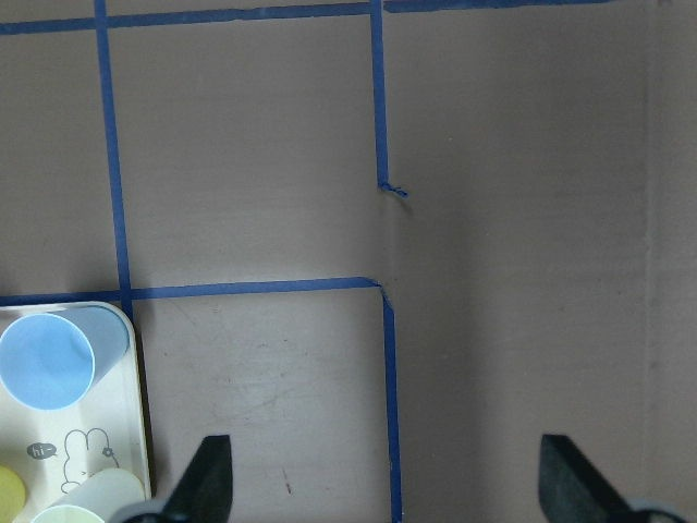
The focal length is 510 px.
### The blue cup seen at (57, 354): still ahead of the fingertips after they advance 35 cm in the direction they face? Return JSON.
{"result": false}

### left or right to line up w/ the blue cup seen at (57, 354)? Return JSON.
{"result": "left"}

